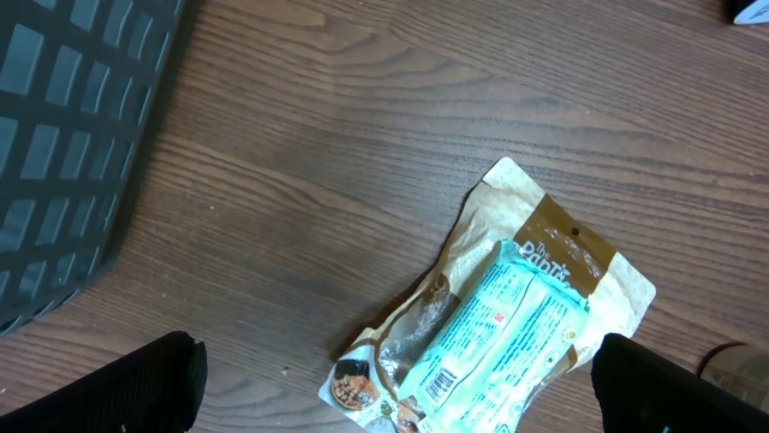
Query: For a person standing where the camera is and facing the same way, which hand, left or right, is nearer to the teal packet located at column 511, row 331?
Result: Right
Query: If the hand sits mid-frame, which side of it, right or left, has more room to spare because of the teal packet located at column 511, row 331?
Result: Left
